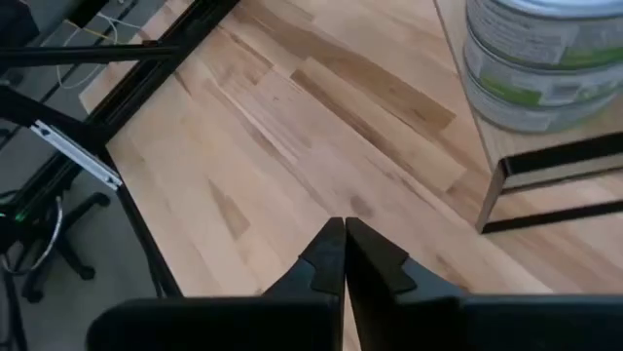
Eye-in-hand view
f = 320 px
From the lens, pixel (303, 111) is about 17.5 inches away.
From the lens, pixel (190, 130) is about 20.4 inches away.
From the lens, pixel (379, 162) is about 15.0 inches away.
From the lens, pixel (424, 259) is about 12.9 inches away.
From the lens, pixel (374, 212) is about 14.3 inches away.
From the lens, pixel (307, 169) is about 16.3 inches away.
